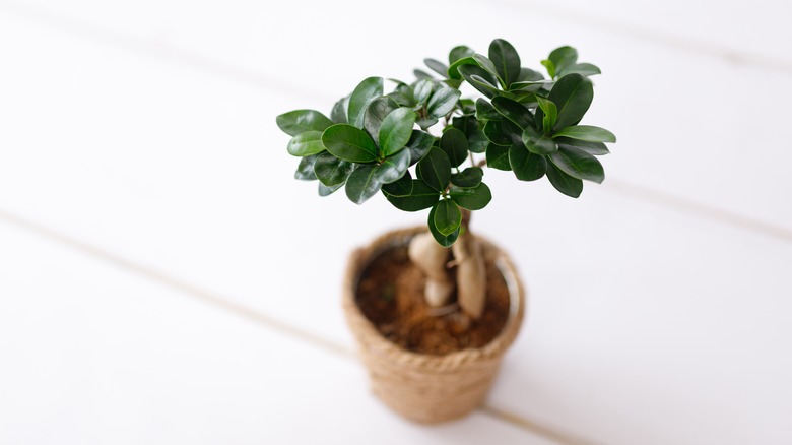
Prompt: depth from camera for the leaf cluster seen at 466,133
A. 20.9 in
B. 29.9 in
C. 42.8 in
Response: B

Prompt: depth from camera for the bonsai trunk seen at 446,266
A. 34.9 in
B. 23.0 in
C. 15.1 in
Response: A

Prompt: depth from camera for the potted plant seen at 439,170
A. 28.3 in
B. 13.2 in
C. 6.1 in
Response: A

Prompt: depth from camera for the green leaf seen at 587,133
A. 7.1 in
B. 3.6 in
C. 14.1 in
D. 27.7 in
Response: D

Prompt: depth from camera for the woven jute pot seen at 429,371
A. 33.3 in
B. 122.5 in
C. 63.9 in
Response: A

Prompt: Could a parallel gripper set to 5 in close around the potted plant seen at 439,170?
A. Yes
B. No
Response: B

